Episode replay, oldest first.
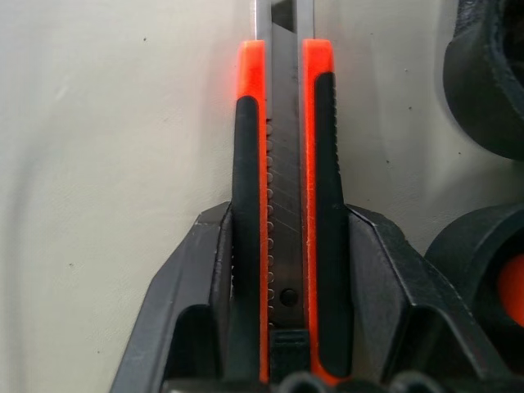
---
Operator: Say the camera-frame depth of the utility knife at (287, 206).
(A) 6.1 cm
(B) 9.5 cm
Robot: (B)
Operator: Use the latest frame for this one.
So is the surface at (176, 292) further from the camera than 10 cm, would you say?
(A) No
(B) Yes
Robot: (A)
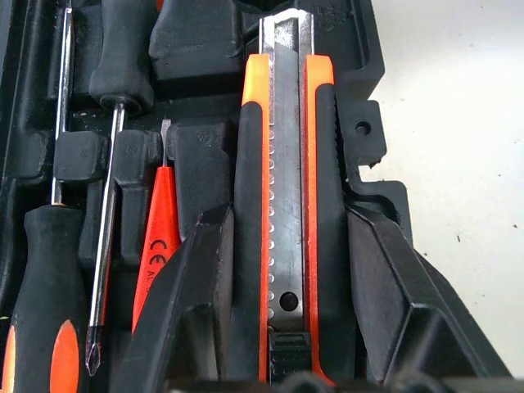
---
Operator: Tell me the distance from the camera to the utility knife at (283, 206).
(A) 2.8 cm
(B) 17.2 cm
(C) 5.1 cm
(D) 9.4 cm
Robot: (D)
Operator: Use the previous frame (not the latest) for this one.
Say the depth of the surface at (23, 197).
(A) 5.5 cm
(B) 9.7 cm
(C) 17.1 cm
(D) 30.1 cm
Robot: (B)
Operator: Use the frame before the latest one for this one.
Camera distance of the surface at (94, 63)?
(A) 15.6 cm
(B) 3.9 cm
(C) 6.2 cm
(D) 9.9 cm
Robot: (D)
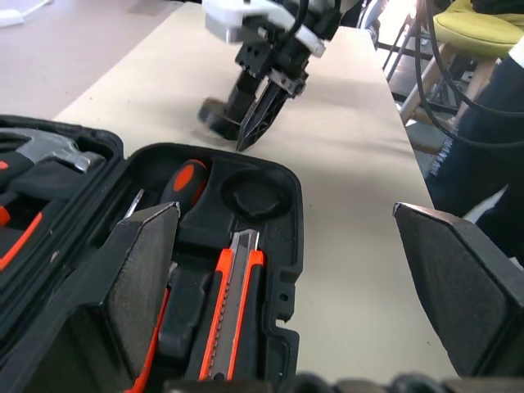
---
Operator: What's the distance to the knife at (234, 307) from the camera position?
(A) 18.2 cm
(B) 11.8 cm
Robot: (A)
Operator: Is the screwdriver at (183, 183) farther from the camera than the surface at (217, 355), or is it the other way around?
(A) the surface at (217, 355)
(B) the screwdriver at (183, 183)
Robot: (B)
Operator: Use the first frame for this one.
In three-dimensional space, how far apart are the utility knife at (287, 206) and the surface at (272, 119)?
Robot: 2.6 cm
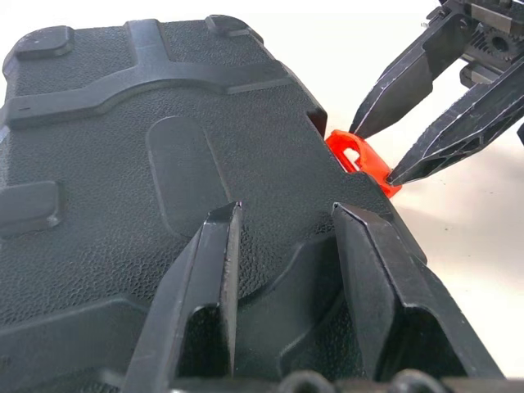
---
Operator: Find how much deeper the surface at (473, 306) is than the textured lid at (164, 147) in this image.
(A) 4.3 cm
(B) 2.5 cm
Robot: (B)
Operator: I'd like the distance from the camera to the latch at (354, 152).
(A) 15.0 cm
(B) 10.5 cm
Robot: (A)
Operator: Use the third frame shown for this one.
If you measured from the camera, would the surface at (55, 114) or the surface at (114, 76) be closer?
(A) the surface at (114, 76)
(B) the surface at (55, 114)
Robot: (B)
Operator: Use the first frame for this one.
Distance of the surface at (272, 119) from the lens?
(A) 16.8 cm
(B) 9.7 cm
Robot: (B)
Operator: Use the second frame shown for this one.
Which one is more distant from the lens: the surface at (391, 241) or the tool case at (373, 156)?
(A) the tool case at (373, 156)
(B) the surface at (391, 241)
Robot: (A)
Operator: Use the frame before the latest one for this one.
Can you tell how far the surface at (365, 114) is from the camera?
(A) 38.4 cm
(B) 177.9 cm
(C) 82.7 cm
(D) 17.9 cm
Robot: (A)
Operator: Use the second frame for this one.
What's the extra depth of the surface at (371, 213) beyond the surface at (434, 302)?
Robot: 2.6 cm
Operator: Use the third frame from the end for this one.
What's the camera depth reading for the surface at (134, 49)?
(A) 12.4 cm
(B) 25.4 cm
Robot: (A)
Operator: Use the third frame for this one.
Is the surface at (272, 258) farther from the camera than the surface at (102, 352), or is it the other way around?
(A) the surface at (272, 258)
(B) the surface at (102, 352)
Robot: (A)
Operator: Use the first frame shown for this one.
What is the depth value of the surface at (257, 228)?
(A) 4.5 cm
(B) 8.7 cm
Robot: (B)
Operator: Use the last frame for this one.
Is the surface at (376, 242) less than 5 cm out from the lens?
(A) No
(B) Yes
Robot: (A)
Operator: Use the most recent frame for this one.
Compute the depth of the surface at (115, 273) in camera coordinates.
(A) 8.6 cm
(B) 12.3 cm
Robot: (A)
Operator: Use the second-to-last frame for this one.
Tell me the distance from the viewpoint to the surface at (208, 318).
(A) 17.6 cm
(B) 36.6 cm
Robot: (A)
